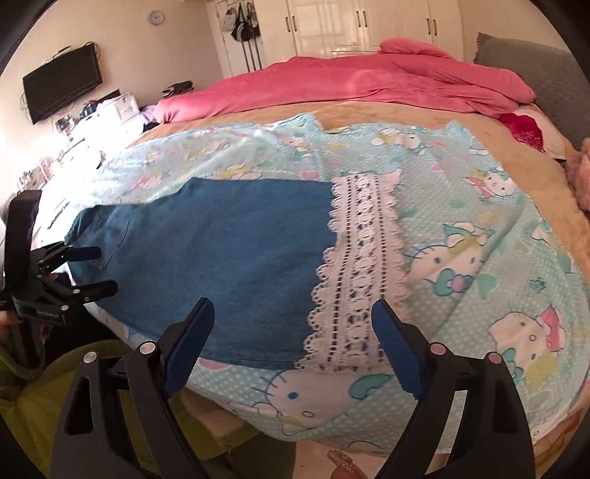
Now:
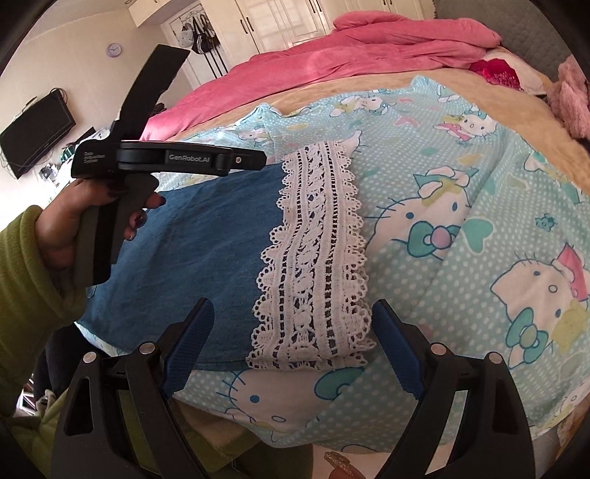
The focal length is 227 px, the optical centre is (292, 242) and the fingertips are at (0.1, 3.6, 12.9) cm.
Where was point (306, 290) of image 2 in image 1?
[362, 310]
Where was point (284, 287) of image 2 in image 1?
[339, 303]
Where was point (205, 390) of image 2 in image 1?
[239, 384]
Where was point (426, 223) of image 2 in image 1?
[450, 270]
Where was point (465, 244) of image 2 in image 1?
[476, 292]
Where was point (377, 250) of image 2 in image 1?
[412, 286]
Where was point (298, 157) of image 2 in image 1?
[348, 184]
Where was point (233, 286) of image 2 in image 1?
[289, 294]
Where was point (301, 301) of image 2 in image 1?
[356, 318]
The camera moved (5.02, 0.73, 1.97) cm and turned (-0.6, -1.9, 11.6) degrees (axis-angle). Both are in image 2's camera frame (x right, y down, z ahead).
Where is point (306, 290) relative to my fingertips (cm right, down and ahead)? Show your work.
In image 1: (362, 310)
Lens distortion: too large to triangulate
Depth ~ 11.7 cm
Right of the camera = (x - centre x) * depth / focal length = (306 - 292) * 11.7 / 227 = 0.7 cm
Down from the camera = (y - centre y) * depth / focal length = (290 - 242) * 11.7 / 227 = 2.5 cm
Offset = (right, down, depth) - fingertips = (0.7, 2.5, 11.7) - (0.1, 3.6, 12.9) = (0.6, -1.1, -1.2) cm
Would closing now pinch that exact spot? maybe
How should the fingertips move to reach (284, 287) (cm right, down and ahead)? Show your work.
In image 1: (339, 303)
Lens distortion: small
Corrected for the turn = (339, 303) rotated by (0.6, 1.9, -11.6) degrees = (358, 289)
Disparity in x = 358 - 284 = 74 px
Pixels from centre = 358 - 292 = 66 px
Depth = (focal length * move right - pixels from centre * move ahead) / disparity = (227 * 5.02 - 66 * 1.97) / 74 = (1139.54 - 130.02) / 74 = 1009.52 / 74 = 13.6 cm
Right of the camera = (x - centre x) * depth / focal length = (284 - 292) * 13.6 / 227 = -0.5 cm
Down from the camera = (y - centre y) * depth / focal length = (287 - 242) * 13.6 / 227 = 2.7 cm
Offset = (right, down, depth) - fingertips = (-0.5, 2.7, 13.6) - (0.1, 3.6, 12.9) = (-0.6, -0.9, 0.7) cm
Would closing now pinch that exact spot? maybe
